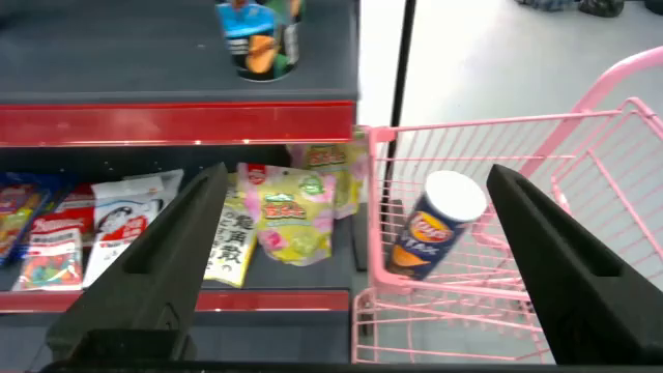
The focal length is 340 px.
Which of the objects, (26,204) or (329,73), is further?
(26,204)

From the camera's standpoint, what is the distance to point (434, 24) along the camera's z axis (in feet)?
8.33

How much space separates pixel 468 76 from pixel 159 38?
2.06m

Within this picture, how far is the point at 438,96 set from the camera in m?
2.01

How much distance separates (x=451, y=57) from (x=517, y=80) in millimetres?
432

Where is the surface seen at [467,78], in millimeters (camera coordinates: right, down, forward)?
(837, -655, 2129)

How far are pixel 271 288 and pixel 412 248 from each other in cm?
31.2

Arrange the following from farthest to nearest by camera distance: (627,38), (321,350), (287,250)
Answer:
(627,38), (321,350), (287,250)

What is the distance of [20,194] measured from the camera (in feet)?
2.52

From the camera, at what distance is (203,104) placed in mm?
330

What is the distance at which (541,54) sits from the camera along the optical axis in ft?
7.45

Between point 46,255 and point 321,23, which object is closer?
point 321,23

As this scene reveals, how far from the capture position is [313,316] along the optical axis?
98.3cm

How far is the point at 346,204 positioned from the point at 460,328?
642mm

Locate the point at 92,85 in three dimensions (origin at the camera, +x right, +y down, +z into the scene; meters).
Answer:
(-0.247, -0.103, 0.359)

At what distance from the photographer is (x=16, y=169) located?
0.80 meters

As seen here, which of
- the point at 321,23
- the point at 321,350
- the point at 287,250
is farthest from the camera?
the point at 321,350

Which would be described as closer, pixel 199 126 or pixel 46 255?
pixel 199 126

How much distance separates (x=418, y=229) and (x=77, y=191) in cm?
76.8

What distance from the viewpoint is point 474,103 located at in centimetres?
196.7

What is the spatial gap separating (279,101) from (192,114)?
85 millimetres

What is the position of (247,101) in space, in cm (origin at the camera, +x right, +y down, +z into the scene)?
(-8.0, -8.0, 33.2)

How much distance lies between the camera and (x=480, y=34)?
2.44 meters
